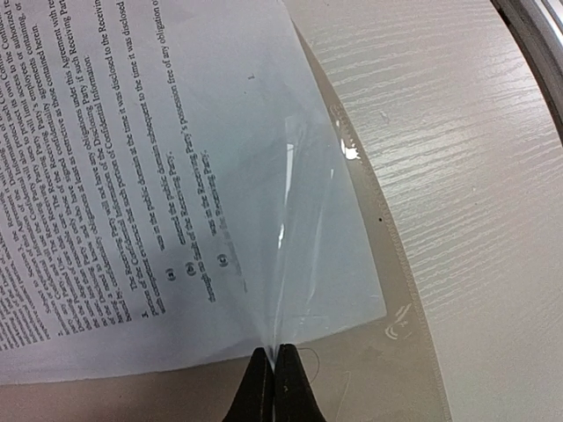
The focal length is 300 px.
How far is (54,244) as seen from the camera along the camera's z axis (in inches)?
4.50

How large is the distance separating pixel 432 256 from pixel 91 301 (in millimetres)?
151

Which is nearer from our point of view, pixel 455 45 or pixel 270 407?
pixel 270 407

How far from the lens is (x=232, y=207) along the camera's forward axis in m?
0.118

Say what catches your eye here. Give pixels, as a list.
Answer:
- thin clear film [308,229]

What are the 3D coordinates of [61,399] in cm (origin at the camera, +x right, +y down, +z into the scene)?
(-11.8, 10.7, 11.3)

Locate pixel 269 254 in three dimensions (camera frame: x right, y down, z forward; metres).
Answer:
(-0.001, 0.019, 0.115)

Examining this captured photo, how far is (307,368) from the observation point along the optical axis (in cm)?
10.9

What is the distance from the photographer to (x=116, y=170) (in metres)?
0.116

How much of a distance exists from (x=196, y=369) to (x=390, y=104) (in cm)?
14.1

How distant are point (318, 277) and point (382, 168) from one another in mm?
50

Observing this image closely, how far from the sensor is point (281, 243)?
0.115 metres

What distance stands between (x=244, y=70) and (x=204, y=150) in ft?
0.131

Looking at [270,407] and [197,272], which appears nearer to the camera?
[270,407]

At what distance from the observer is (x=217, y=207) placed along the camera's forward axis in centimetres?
11.8

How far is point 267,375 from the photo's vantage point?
0.077 meters

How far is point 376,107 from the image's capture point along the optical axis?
0.117m
